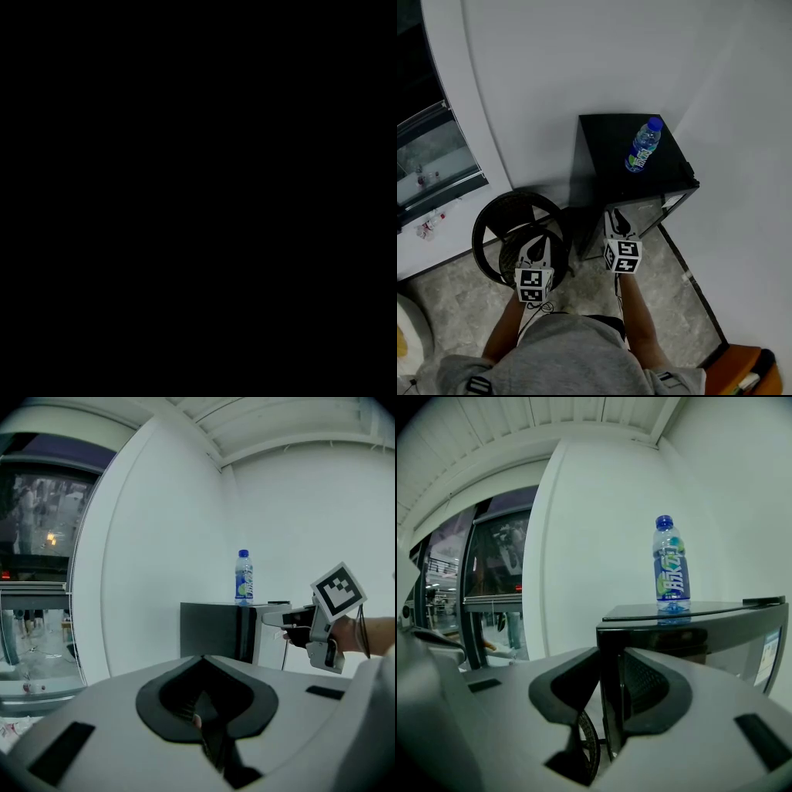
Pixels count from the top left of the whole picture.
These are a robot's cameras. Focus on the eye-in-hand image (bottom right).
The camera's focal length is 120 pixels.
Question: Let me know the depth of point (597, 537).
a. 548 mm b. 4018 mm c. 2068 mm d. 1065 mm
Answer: a. 548 mm

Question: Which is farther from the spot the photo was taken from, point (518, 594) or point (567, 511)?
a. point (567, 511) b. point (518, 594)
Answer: b. point (518, 594)

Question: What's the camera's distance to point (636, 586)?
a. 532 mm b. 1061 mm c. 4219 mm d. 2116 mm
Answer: a. 532 mm

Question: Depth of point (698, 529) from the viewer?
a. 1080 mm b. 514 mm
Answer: b. 514 mm

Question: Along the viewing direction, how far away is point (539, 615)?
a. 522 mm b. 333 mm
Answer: a. 522 mm

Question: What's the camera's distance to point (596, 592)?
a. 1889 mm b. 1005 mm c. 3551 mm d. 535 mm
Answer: d. 535 mm

